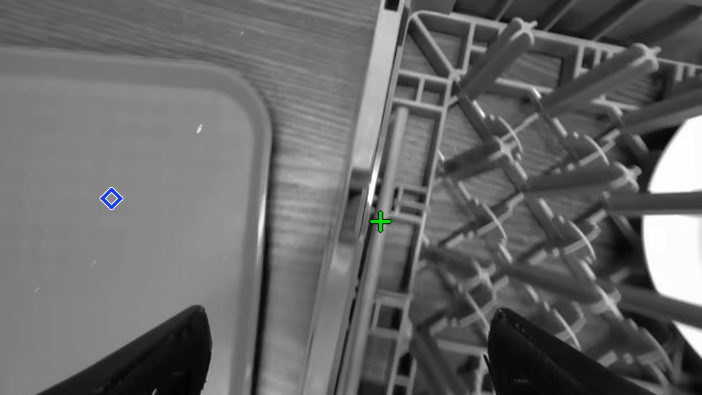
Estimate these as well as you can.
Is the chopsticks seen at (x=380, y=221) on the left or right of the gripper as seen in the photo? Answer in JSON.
{"value": "right"}
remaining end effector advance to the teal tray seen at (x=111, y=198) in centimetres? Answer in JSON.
{"value_cm": 14.4}
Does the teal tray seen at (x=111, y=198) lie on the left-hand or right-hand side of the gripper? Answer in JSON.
{"value": "left"}
